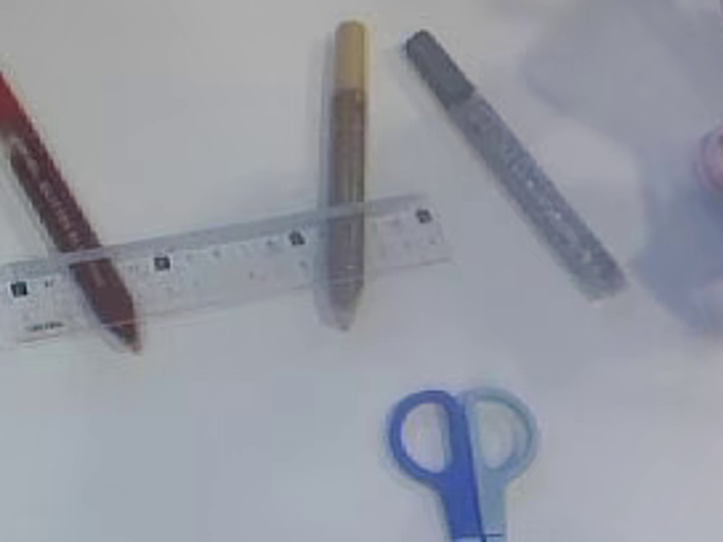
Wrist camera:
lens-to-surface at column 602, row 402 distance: 483 mm
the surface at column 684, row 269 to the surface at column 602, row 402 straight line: 70 mm
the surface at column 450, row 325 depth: 483 mm
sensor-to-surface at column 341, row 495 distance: 444 mm
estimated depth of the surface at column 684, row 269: 516 mm
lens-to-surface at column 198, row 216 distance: 481 mm
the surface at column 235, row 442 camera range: 444 mm
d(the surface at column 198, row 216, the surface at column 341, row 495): 117 mm
